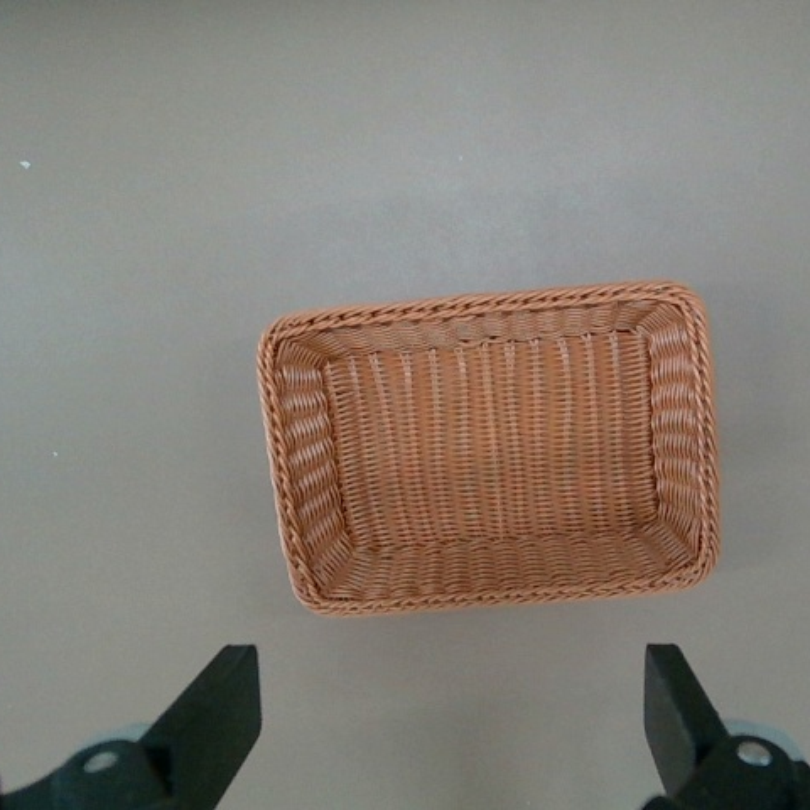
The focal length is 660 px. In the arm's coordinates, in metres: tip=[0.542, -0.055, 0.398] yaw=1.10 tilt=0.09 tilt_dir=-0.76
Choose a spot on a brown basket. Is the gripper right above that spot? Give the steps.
Brown basket: at (476, 448)
Spot straight below the gripper: (493, 407)
Gap right in the image: about -0.015 m
Gap up in the image: about -0.035 m
Image right, in the arm's axes = (cos(yaw), sin(yaw)) = (cos(1.10), sin(1.10)) = (0.454, 0.891)
Image up, in the arm's axes = (-sin(yaw), cos(yaw)) = (-0.891, 0.454)
Move = gap right * image right + gap up * image up = -0.015 * (0.454, 0.891) + (-0.035) * (-0.891, 0.454) = (0.024, -0.029) m
Target = tip + move = (0.542, -0.055) + (0.024, -0.029) = (0.566, -0.084) m
Distance to move = sqrt(0.024^2 + (-0.029)^2) = 0.038 m
Lined up (within 0.02 m)? 0.038 >= 0.02, so no
